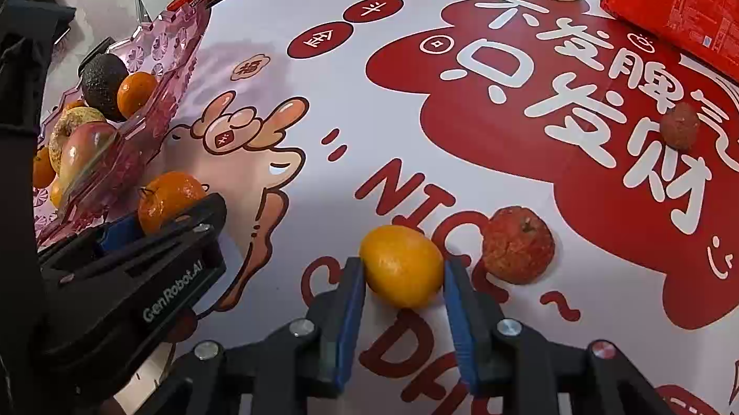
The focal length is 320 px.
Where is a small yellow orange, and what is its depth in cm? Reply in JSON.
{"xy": [403, 265], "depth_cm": 11.6}
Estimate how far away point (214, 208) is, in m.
0.155
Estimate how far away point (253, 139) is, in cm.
20.1
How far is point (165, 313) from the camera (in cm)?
7.0
